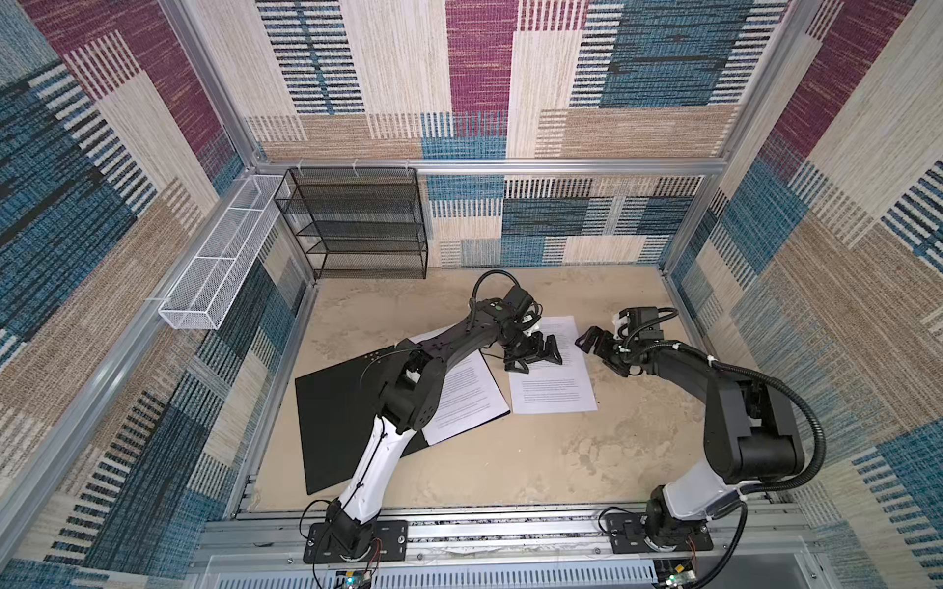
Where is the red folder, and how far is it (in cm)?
(333, 398), 73.1 cm
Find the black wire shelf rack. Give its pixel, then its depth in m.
(349, 223), 1.123 m
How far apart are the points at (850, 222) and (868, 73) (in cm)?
24.2
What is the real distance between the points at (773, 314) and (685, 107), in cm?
51.6
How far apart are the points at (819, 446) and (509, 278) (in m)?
0.648
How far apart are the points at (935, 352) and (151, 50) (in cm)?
135.3
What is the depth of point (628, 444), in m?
0.873
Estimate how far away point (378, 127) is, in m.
0.899
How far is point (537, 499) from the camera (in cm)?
80.0
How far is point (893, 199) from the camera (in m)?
0.584
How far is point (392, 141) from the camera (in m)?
0.929
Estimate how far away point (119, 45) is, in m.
0.604
